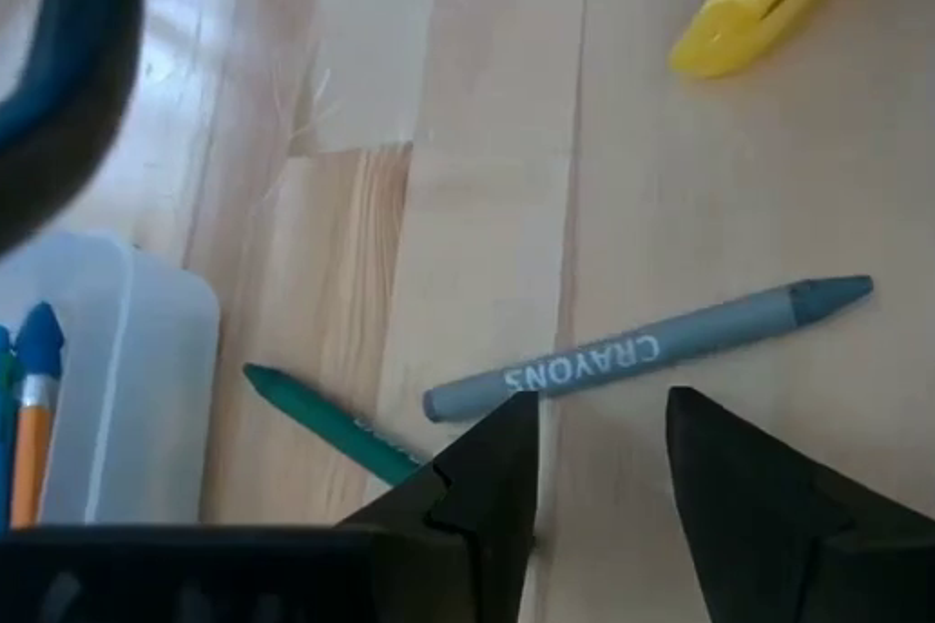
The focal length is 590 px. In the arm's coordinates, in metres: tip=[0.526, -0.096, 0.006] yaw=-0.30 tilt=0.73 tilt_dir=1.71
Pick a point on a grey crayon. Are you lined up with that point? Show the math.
Grey crayon: at (649, 348)
Going straight down, the gripper lands at: (611, 421)
Gap right in the image ≈ 0.009 m
Gap up in the image ≈ 0.013 m
Image right, in the arm's axes = (cos(yaw), sin(yaw)) = (cos(-0.30), sin(-0.30)) = (0.955, -0.296)
Image up, in the arm's axes = (-sin(yaw), cos(yaw)) = (0.296, 0.955)
Move = gap right · image right + gap up · image up = 0.009 · (0.955, -0.296) + 0.013 · (0.296, 0.955) = (0.012, 0.010) m
Target = tip + move = (0.526, -0.096) + (0.012, 0.010) = (0.538, -0.086) m
Distance to move = √(0.012² + 0.010²) = 0.016 m
Lined up (within 0.02 m)? 0.016 < 0.02, so yes
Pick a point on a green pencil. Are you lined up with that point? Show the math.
Green pencil: at (332, 422)
Going straight down, the gripper lands at: (611, 421)
Gap right in the image ≈ -0.062 m
Gap up in the image ≈ 0.002 m
Image right, in the arm's axes = (cos(yaw), sin(yaw)) = (cos(-0.30), sin(-0.30)) = (0.955, -0.296)
Image up, in the arm's axes = (-sin(yaw), cos(yaw)) = (0.296, 0.955)
Move = gap right · image right + gap up · image up = -0.062 · (0.955, -0.296) + 0.002 · (0.296, 0.955) = (-0.059, 0.020) m
Target = tip + move = (0.526, -0.096) + (-0.059, 0.020) = (0.467, -0.076) m
Distance to move = √((-0.059)² + 0.020²) = 0.062 m
Lined up (within 0.02 m)? 0.062 ≥ 0.02, so no
